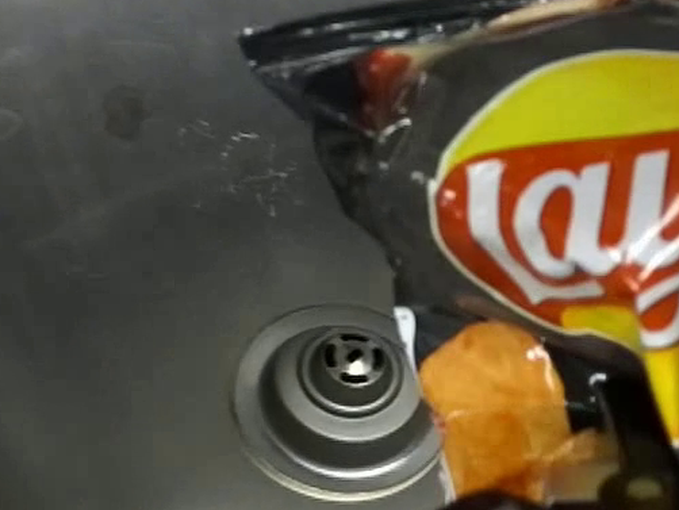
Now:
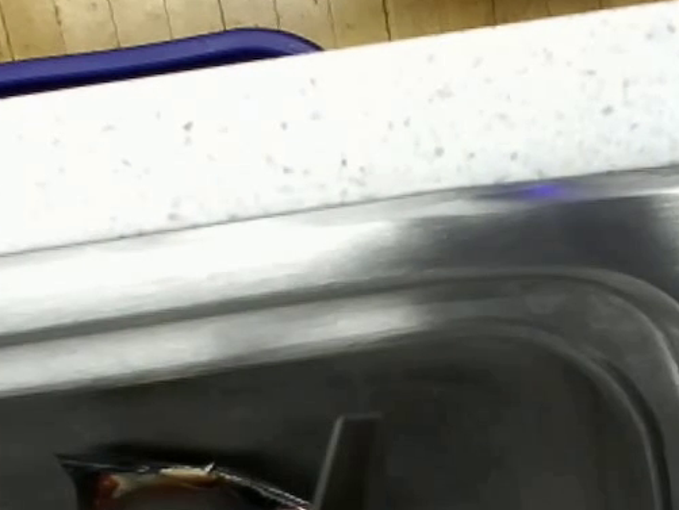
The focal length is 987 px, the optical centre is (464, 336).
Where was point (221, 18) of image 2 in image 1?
out of view
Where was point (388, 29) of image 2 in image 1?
out of view
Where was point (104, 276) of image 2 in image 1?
out of view
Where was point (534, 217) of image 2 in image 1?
out of view
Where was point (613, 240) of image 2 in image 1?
out of view
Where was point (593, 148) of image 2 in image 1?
out of view
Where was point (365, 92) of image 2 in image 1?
out of view
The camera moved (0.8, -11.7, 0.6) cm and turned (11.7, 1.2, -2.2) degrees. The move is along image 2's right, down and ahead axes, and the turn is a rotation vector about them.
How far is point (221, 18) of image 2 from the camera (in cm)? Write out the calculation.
Same point in image 1: out of view, so can't triangulate
Depth ≈ 108.6 cm
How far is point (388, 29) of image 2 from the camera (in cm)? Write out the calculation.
Same point in image 1: out of view, so can't triangulate
Depth ≈ 108.8 cm
